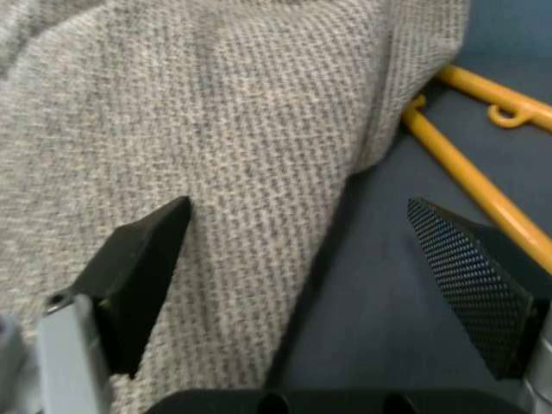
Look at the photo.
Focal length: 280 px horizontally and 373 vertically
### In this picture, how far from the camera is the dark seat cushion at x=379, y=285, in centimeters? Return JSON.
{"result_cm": 14.1}

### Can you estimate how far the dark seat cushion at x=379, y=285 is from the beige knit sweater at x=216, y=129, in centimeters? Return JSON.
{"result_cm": 10.0}

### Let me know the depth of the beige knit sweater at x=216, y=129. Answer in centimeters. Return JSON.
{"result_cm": 13.6}

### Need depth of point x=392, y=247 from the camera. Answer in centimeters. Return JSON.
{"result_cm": 15.1}

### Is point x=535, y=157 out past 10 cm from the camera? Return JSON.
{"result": true}

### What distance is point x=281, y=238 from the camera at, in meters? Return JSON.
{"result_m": 0.126}

